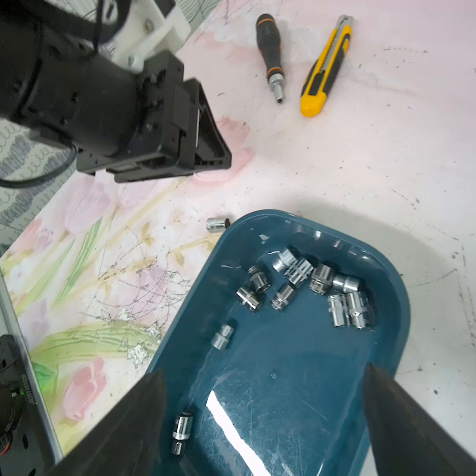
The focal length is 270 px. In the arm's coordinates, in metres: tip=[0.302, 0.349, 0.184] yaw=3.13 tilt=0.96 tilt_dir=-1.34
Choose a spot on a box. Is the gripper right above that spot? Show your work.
Box: pixel (295, 392)
Where the gripper would land: (320, 379)
Error right in the image: about -0.023 m
Error up in the image: about -0.010 m
Image right, in the arm's axes = (cos(yaw), sin(yaw)) = (cos(3.13), sin(3.13)) = (-1.000, 0.012)
Image up, in the arm's axes = (-sin(yaw), cos(yaw)) = (-0.012, -1.000)
Move = error right * image right + error up * image up = -0.023 * (-1.000, 0.012) + (-0.010) * (-0.012, -1.000) = (0.023, 0.010) m
Target = tip + move = (0.302, 0.349) + (0.023, 0.010) = (0.325, 0.359) m
Distance to move = sqrt(0.023^2 + 0.010^2) = 0.025 m
Lined up (within 0.02 m)? 0.025 >= 0.02, so no
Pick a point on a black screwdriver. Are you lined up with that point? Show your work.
Black screwdriver: pixel (269, 57)
Where the gripper would land: (320, 379)
Error right in the image: about -0.035 m
Error up in the image: about 0.385 m
Image right, in the arm's axes = (cos(yaw), sin(yaw)) = (cos(3.13), sin(3.13)) = (-1.000, 0.012)
Image up, in the arm's axes = (-sin(yaw), cos(yaw)) = (-0.012, -1.000)
Move = error right * image right + error up * image up = -0.035 * (-1.000, 0.012) + 0.385 * (-0.012, -1.000) = (0.030, -0.385) m
Target = tip + move = (0.302, 0.349) + (0.030, -0.385) = (0.332, -0.036) m
Distance to move = sqrt(0.030^2 + (-0.385)^2) = 0.386 m
Lined up (within 0.02 m)? 0.386 >= 0.02, so no
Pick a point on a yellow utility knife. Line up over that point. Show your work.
Yellow utility knife: pixel (326, 65)
Where the gripper would land: (320, 379)
Error right in the image: about 0.041 m
Error up in the image: about 0.346 m
Image right, in the arm's axes = (cos(yaw), sin(yaw)) = (cos(3.13), sin(3.13)) = (-1.000, 0.012)
Image up, in the arm's axes = (-sin(yaw), cos(yaw)) = (-0.012, -1.000)
Move = error right * image right + error up * image up = 0.041 * (-1.000, 0.012) + 0.346 * (-0.012, -1.000) = (-0.045, -0.346) m
Target = tip + move = (0.302, 0.349) + (-0.045, -0.346) = (0.257, 0.003) m
Distance to move = sqrt((-0.045)^2 + (-0.346)^2) = 0.349 m
Already lined up (within 0.02 m)? 0.349 >= 0.02, so no
